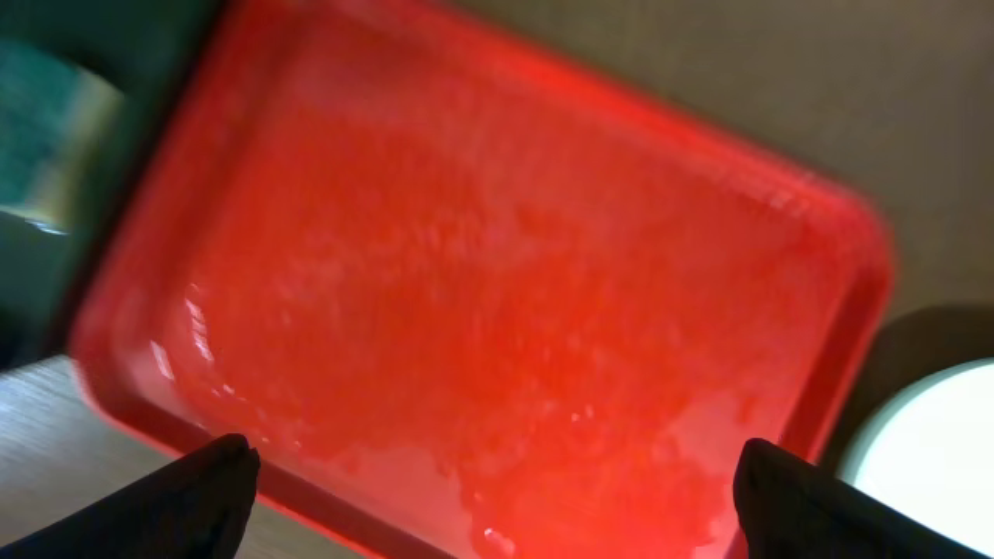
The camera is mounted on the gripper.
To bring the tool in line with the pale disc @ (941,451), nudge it right.
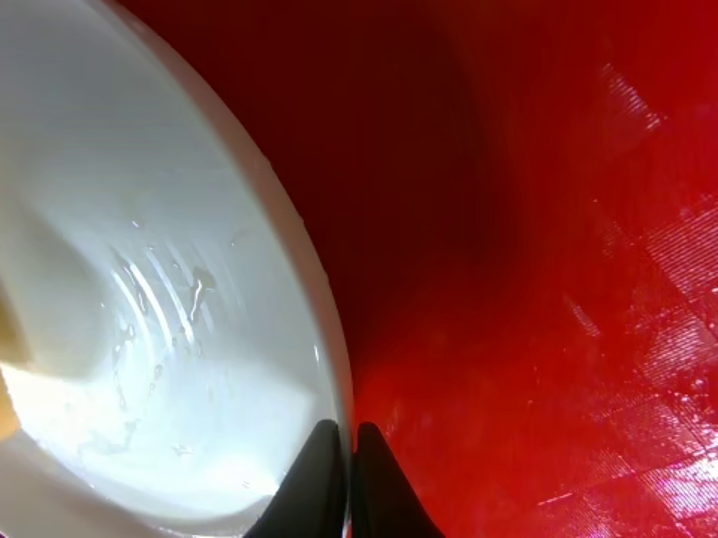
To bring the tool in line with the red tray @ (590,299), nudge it right.
